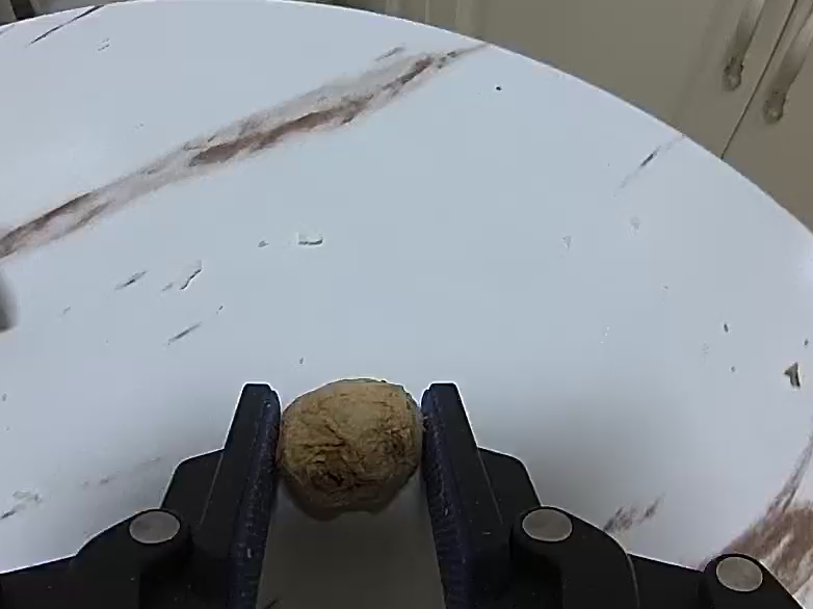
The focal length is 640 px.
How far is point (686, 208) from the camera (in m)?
0.163
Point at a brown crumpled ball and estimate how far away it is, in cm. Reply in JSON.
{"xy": [350, 447], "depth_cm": 10.4}
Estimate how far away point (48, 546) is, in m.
0.113
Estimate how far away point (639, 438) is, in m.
0.125
